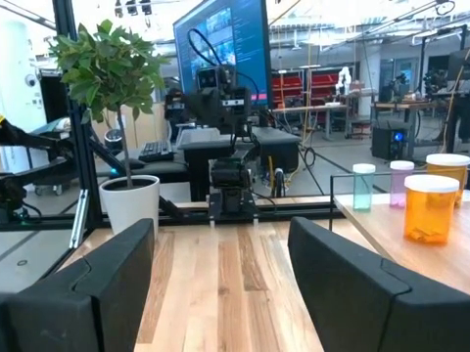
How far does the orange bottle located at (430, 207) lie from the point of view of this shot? About 31.6cm
